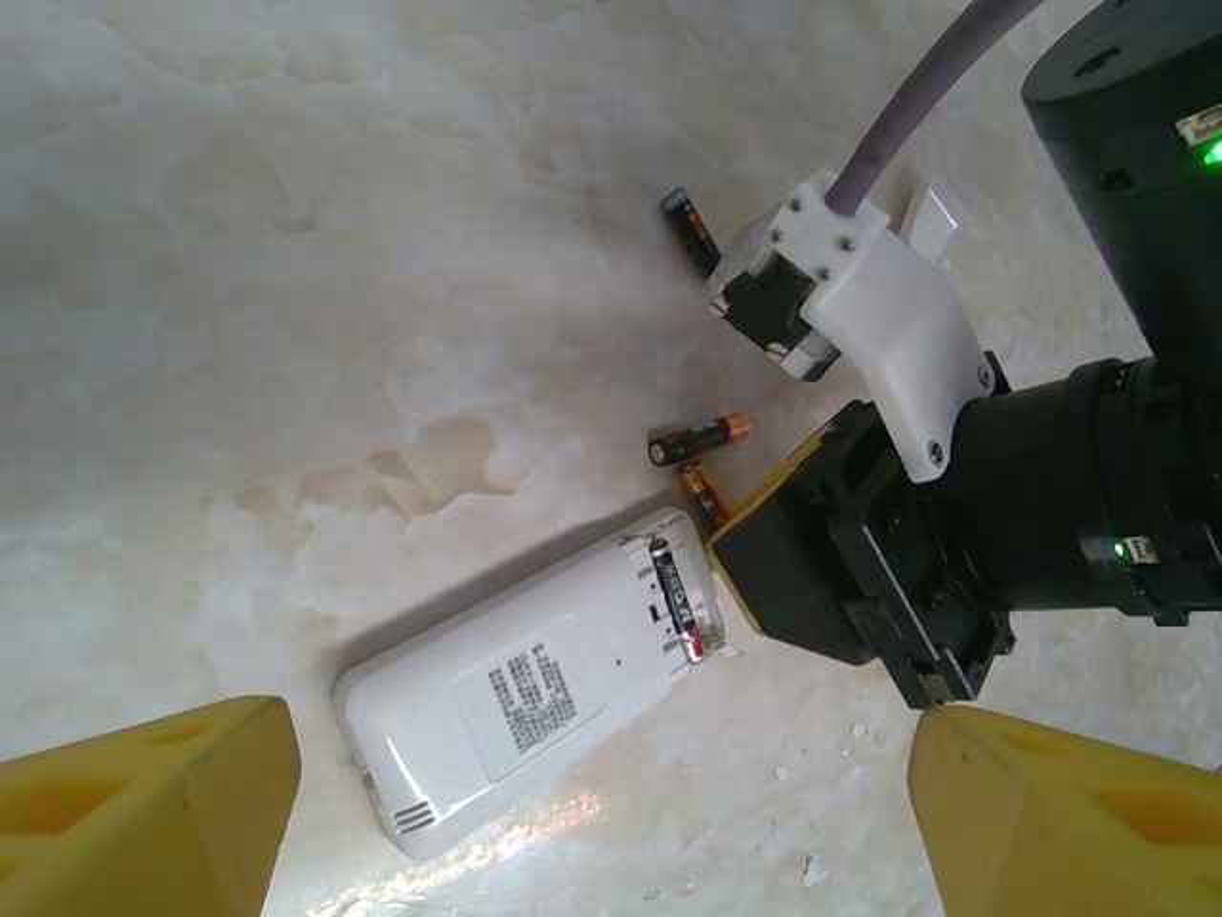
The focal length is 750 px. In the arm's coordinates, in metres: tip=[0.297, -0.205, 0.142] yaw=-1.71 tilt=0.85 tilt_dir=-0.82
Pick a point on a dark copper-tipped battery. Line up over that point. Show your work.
Dark copper-tipped battery: pixel (676, 447)
Spot straight below the gripper: (318, 657)
Error right in the image ≈ 0.115 m
Error up in the image ≈ 0.068 m
Image right, in the arm's axes = (cos(yaw), sin(yaw)) = (cos(-1.71), sin(-1.71)) = (-0.139, -0.990)
Image up, in the arm's axes = (-sin(yaw), cos(yaw)) = (0.990, -0.139)
Move = error right × image right + error up × image up = 0.115 × (-0.139, -0.990) + 0.068 × (0.990, -0.139) = (0.051, -0.123) m
Target = tip + move = (0.297, -0.205) + (0.051, -0.123) = (0.348, -0.328) m
Length of the move = √(0.051² + (-0.123)²) = 0.133 m
Lined up already (within 0.02 m)? 0.133 ≥ 0.02, so no
